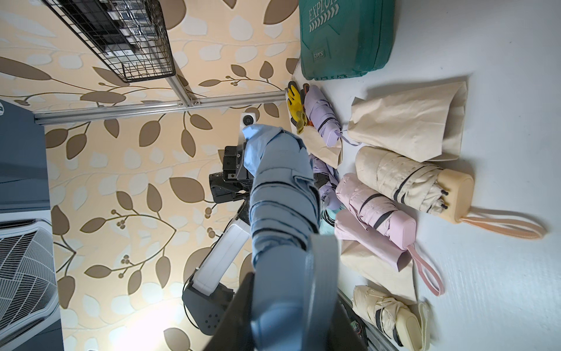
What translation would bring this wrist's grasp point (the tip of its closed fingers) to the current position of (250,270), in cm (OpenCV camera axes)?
(-15.4, 35.4, 77.3)

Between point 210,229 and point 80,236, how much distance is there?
18.81 inches

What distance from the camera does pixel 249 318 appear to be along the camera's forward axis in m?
0.070

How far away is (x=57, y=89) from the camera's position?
0.621m

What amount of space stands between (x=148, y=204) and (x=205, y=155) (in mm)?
298

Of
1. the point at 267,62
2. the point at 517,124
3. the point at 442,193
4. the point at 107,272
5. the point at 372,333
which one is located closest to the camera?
the point at 517,124

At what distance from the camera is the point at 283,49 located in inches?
24.89

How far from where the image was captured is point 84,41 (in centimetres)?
26.1

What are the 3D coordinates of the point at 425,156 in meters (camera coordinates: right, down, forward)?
(0.162, -0.017, 0.225)

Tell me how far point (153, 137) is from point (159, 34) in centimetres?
65.1

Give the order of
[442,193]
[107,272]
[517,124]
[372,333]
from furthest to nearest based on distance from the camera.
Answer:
[107,272] > [372,333] > [442,193] > [517,124]

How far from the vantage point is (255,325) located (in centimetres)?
6.3

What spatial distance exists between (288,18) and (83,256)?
106.9 centimetres

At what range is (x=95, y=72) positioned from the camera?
0.586 m

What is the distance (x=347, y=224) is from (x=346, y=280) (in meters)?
0.245

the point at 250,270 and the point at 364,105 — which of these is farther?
the point at 250,270

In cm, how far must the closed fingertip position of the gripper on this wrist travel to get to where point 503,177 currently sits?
22.2

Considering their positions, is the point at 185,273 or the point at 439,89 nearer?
the point at 439,89

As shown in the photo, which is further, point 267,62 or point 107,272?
point 107,272

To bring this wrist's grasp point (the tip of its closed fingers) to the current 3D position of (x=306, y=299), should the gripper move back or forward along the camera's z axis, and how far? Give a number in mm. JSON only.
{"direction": "back", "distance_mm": 41}

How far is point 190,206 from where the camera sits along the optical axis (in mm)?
848

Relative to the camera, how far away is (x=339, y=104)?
432 millimetres

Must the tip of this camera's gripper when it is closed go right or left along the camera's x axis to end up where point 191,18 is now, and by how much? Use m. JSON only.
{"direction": "left", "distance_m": 0.221}

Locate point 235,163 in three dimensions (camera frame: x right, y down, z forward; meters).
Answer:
(-0.110, -0.018, 0.440)

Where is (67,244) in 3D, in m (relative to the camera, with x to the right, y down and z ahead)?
(-0.835, 0.260, 0.752)

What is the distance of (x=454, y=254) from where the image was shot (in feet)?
0.776
